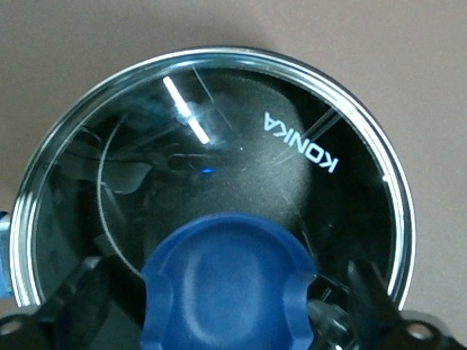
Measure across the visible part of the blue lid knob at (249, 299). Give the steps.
Actual size ≈ 5.2 cm
Opposite edges: (145, 299), (307, 299)
Apparent size = 307 - 145 = 162 px
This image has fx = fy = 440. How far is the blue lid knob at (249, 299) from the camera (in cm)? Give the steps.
Distance from the camera = focal length * actual size / apparent size = 440 * 5.2 / 162 = 14.1 cm
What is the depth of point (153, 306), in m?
0.13
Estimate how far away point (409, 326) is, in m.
0.11
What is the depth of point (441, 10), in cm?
27.2
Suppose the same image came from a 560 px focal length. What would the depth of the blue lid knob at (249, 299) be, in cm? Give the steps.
Distance from the camera = focal length * actual size / apparent size = 560 * 5.2 / 162 = 18.0 cm
